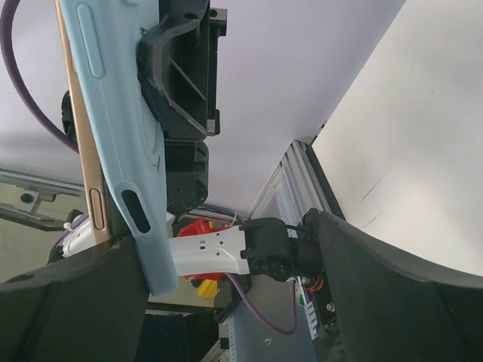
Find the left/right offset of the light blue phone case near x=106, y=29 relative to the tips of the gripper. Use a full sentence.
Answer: The arm's lateral step to align the jaws with the light blue phone case is 36 mm left.
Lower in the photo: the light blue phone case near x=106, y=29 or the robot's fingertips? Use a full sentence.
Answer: In the photo, the robot's fingertips appear lower than the light blue phone case near x=106, y=29.
